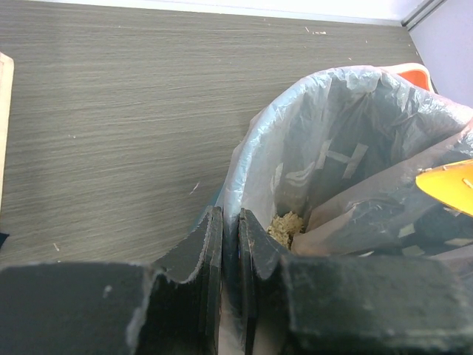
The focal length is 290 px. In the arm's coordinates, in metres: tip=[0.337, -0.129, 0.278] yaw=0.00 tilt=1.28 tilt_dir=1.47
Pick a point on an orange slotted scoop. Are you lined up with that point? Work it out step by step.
Orange slotted scoop: pixel (455, 192)
Going straight down, the gripper lands at: (230, 214)
Offset right in the picture ≈ 0.162 m
Offset up in the picture ≈ 0.027 m
Picture right, in the arm's axes = (cos(yaw), sin(yaw)) = (cos(0.00), sin(0.00)) = (1.000, 0.000)
Picture up, in the arm's axes = (-sin(yaw), cos(yaw)) = (0.000, 1.000)
Move = offset right × picture right + offset up × picture up = 0.162 × (1.000, 0.000) + 0.027 × (0.000, 1.000) = (0.162, 0.027) m
Target = tip + move = (0.337, -0.129) + (0.162, 0.027) = (0.499, -0.102) m
Distance to move = √(0.162² + 0.027²) = 0.164 m
Lined up (within 0.02 m)? 0.164 ≥ 0.02, so no
